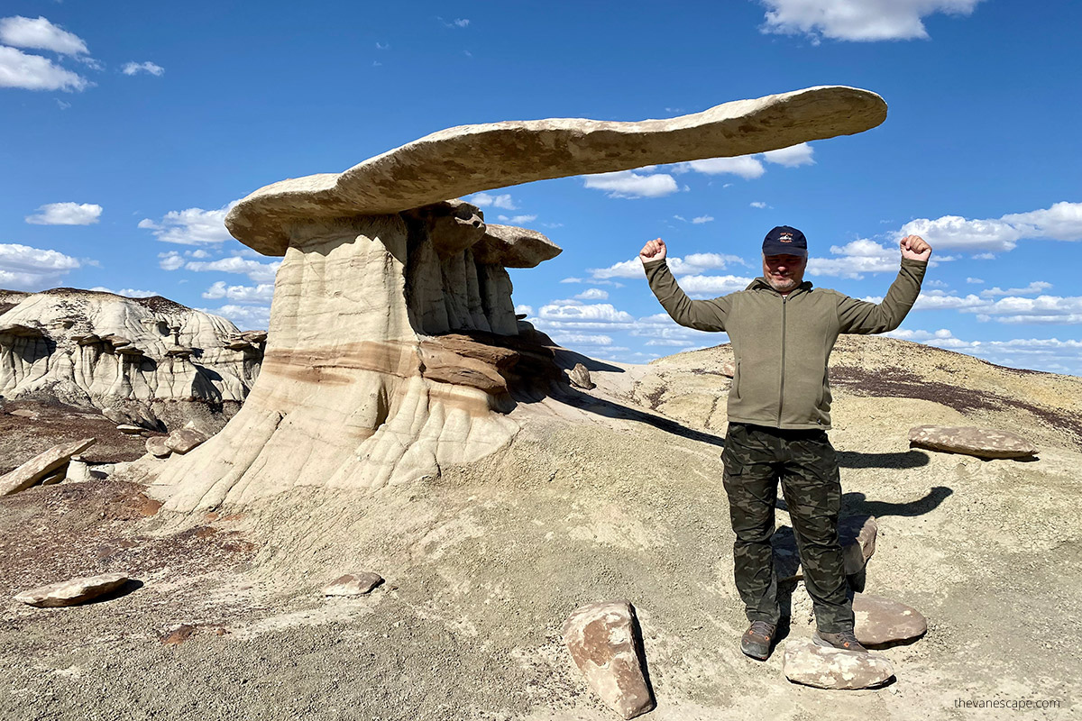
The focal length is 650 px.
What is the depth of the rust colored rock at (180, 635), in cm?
414.1
